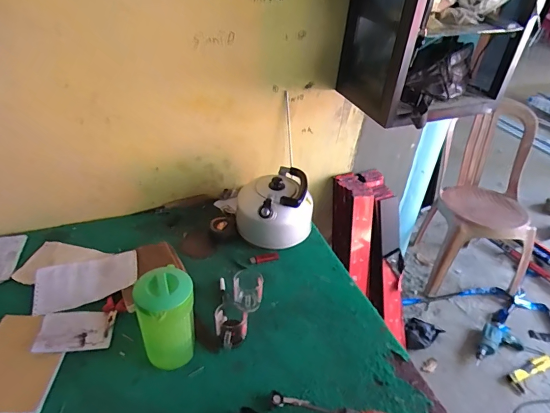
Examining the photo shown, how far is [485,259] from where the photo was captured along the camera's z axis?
2112 mm

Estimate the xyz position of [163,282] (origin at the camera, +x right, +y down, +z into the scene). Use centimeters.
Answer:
(-20.5, 14.1, 71.9)

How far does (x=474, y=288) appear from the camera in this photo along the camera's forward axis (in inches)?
76.16

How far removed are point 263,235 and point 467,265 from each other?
4.821 feet

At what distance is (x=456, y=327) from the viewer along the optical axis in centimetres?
174.9

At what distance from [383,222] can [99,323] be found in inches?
38.06

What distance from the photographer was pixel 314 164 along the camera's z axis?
4.425 feet

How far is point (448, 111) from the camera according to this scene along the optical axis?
1.09 meters

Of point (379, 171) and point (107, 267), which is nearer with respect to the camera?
point (107, 267)

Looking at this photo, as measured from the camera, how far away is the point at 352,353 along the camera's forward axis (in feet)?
2.82

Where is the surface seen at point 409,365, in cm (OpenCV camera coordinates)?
(29.0, 34.4, 84.3)

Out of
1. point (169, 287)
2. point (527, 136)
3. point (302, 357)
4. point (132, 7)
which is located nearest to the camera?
point (169, 287)

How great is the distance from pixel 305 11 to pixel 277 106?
27.2 centimetres

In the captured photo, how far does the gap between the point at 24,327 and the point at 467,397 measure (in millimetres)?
1482

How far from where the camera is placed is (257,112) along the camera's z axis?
3.909ft

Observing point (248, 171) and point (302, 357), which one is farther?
point (248, 171)

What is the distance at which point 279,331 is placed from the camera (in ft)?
2.93

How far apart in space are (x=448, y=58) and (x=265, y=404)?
977mm

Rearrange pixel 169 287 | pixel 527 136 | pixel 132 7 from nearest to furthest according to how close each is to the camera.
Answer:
pixel 169 287 < pixel 132 7 < pixel 527 136

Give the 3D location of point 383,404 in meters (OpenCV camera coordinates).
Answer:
(0.215, 0.394, 0.774)

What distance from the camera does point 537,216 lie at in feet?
7.71

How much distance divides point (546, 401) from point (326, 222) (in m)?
1.07

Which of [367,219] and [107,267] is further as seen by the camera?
[367,219]
